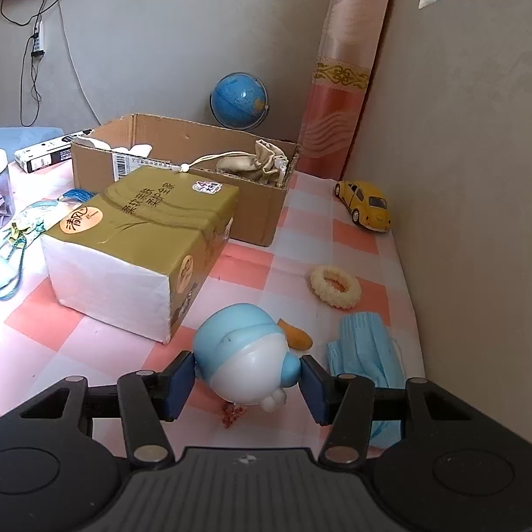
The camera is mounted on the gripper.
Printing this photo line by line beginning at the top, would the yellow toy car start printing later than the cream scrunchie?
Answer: no
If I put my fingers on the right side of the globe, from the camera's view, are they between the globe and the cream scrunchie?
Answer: yes
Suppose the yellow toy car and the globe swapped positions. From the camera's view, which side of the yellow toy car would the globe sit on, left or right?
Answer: right
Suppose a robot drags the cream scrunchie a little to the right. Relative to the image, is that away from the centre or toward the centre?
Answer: away from the centre
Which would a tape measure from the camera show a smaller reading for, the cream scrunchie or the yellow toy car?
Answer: the cream scrunchie
